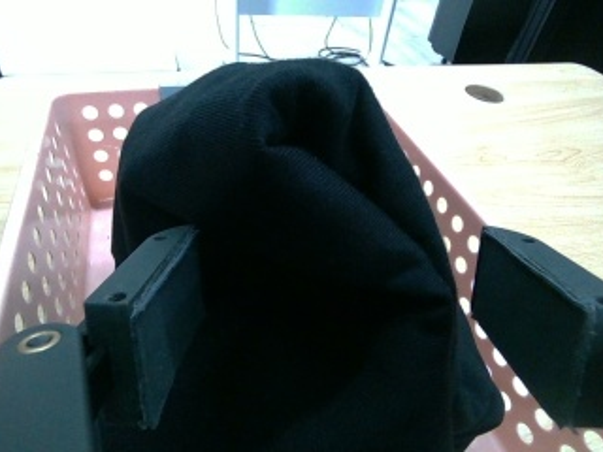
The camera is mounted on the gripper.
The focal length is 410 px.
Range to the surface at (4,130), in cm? Approximately 35.0 centimetres.
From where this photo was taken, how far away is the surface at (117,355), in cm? Approximately 6.7 centimetres.
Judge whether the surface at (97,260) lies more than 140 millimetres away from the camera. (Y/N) Y.
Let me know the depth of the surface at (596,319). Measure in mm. Approximately 66 millimetres.
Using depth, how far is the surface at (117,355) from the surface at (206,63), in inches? Approximately 84.6 inches.
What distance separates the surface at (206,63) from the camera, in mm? Approximately 2003 millimetres.
